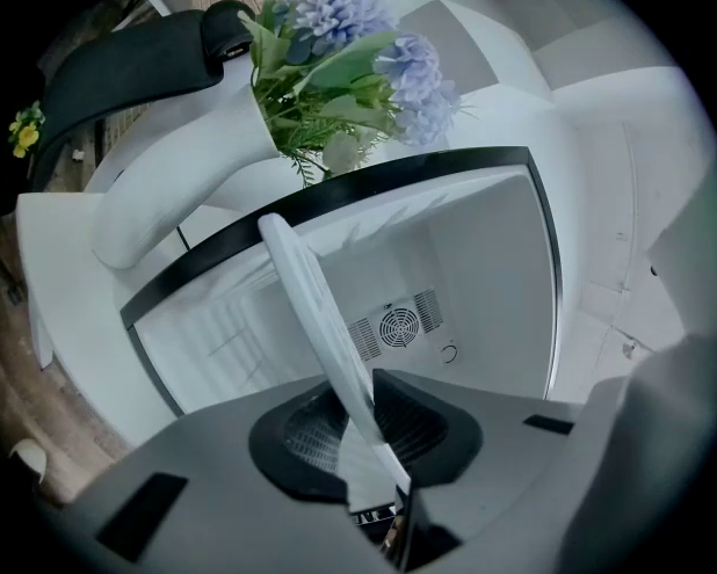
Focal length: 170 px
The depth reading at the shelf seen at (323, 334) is 77 millimeters.
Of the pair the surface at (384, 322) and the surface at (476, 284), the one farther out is the surface at (384, 322).
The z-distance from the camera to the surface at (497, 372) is 257 millimeters.
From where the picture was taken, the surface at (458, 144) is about 413 millimeters away.
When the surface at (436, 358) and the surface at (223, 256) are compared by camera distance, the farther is the surface at (436, 358).
